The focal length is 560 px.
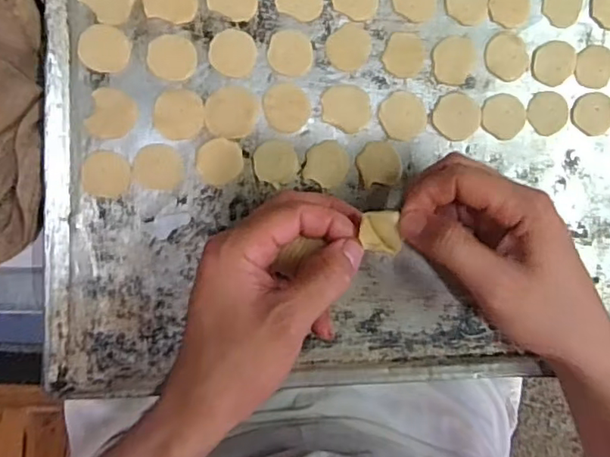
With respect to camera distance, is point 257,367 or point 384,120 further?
point 384,120

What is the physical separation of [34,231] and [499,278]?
11.42 inches

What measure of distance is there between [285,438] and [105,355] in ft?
0.494

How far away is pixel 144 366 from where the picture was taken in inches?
15.03

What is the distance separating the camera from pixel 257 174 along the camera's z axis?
1.239ft

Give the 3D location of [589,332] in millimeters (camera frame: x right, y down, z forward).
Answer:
(155, 56, 291)

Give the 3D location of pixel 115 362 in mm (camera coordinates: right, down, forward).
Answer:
(-118, 84, 381)

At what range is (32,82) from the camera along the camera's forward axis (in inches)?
14.72

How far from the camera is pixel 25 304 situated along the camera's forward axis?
40.0cm

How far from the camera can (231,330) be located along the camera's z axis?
0.941 feet

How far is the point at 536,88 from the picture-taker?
0.370 m

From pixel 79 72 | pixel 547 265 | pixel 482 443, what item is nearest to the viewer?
pixel 547 265

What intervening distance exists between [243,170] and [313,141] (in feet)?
0.167

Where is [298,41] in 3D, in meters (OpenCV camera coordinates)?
(-0.003, -0.127, 0.372)

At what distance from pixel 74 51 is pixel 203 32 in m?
0.081

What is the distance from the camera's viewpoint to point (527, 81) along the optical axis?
0.370 meters

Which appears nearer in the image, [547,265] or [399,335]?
[547,265]

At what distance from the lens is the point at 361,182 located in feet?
1.237

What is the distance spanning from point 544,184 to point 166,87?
0.268 m

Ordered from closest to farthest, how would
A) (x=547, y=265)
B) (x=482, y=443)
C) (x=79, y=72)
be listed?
(x=547, y=265), (x=79, y=72), (x=482, y=443)

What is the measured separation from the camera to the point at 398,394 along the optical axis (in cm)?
51.6

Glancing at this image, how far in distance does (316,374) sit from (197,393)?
4.40 inches
